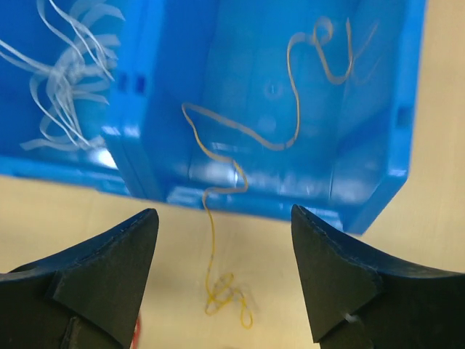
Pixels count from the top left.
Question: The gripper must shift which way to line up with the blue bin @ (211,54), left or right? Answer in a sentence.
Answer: To reach the blue bin @ (211,54), the hand has to go left.

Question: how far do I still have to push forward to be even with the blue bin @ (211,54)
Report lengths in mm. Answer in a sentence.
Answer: Counting only the direction the gripper points, the blue bin @ (211,54) is ahead of the jaw tips by 182 mm.

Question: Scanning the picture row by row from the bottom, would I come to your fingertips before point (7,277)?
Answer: No.

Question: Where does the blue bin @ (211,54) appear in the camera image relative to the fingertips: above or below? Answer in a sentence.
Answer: In the camera image, the blue bin @ (211,54) is above the fingertips.

